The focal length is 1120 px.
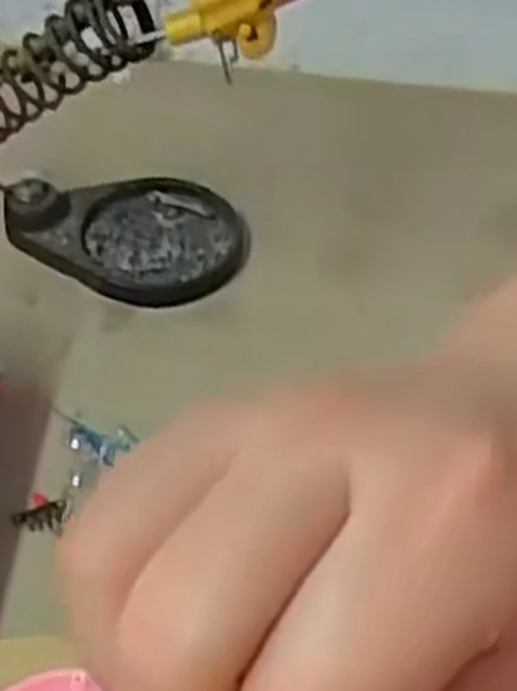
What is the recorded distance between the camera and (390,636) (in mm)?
140

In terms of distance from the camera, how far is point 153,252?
0.461m

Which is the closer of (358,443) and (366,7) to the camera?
(358,443)

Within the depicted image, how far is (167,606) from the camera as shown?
140mm

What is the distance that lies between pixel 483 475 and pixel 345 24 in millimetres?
445

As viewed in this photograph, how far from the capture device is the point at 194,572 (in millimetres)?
142

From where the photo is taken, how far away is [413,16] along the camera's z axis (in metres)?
0.574

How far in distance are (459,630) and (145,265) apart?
0.329m

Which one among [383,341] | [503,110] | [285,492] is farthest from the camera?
[503,110]

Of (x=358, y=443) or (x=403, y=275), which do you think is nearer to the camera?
(x=358, y=443)

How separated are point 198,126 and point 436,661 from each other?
1.332 feet

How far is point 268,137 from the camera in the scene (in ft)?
1.649

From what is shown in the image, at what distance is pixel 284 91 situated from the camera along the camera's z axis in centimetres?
52.2

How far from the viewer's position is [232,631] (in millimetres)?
140

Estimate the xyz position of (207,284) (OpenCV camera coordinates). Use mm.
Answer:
(-20, -24, 450)

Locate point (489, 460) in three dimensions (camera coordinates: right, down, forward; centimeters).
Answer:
(3.0, 1.5, 14.8)

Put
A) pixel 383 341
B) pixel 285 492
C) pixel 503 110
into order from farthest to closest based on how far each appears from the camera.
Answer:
pixel 503 110, pixel 383 341, pixel 285 492

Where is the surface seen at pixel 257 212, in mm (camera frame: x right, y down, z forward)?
(-1, -54, 474)

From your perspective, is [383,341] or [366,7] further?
[366,7]

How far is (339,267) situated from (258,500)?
0.324 meters

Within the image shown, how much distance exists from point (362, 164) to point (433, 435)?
0.351m

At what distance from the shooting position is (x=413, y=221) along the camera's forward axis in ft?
1.587
